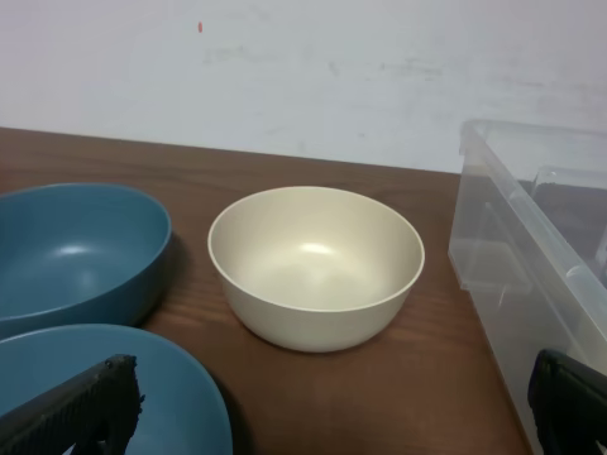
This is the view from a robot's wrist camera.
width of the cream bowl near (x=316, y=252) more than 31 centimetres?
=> no
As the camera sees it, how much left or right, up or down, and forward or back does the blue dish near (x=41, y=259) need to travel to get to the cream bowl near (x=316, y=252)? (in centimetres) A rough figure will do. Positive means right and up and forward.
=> [+24, +0, +4]
